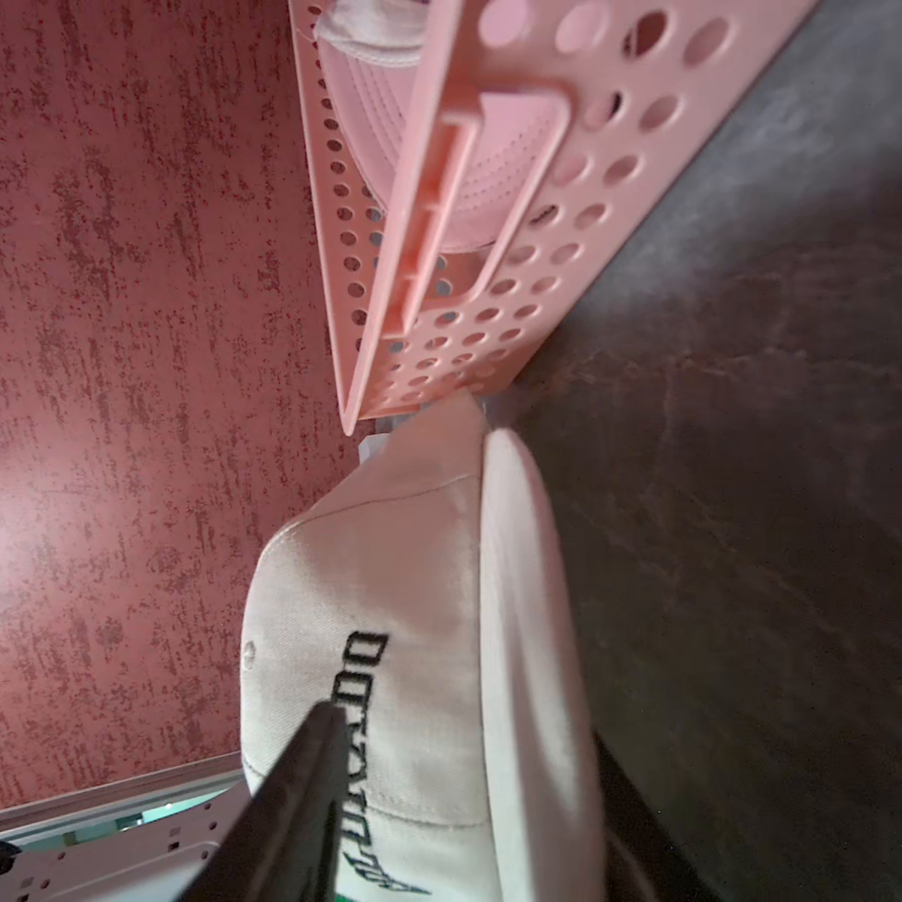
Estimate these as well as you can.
Input: Does the pink perforated basket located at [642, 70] lie on the left-hand or right-hand side of the gripper?
Output: right
Input: How far does the arm still need to advance before the fingertips are even with the pink perforated basket, in m?
Output: approximately 0.060 m
Input: Based on the wrist camera, what up or down move of the end effector aligns it with the pink perforated basket, in m?
Output: up: 0.105 m
